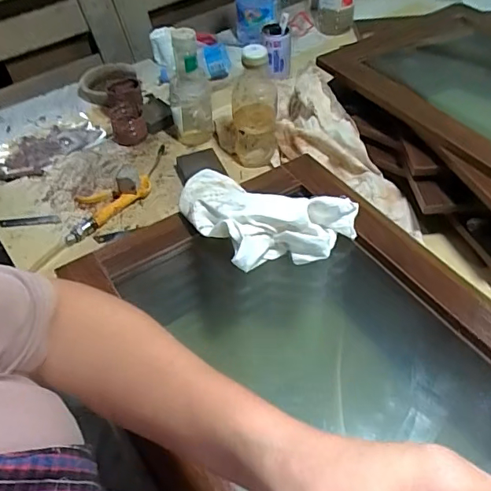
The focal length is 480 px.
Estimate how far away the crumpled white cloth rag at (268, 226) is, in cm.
52.1
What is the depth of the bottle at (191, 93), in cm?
83.8
